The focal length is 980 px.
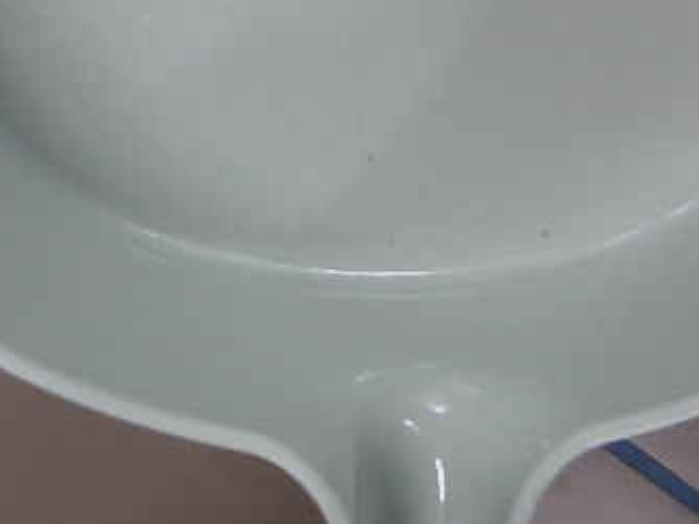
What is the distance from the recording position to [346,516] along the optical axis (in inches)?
6.05

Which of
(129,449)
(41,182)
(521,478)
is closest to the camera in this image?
(521,478)

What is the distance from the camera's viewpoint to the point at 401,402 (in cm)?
18.0

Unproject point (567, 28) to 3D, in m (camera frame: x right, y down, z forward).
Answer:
(0.047, -0.050, 0.212)

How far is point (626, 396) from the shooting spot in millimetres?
168

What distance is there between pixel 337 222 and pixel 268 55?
39 millimetres

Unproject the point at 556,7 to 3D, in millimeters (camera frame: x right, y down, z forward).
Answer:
(45, -55, 212)

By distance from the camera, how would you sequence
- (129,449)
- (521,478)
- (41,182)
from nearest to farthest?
(521,478) < (41,182) < (129,449)

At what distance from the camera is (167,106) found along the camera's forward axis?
215 mm

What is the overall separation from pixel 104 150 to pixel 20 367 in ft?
0.22

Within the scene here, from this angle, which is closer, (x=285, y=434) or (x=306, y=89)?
(x=285, y=434)

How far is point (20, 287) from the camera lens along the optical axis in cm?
17.8

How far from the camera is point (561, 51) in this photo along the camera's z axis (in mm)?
213

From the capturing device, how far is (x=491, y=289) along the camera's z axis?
0.704 ft

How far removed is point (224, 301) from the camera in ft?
0.67

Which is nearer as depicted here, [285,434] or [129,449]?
[285,434]

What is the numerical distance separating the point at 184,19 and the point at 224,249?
1.98 inches

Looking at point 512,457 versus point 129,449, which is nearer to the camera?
point 512,457

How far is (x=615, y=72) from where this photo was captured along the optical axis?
0.21 meters

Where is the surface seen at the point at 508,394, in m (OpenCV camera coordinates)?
(0.029, 0.024, 0.176)

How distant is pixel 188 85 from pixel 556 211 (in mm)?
86

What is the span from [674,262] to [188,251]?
10.4 centimetres
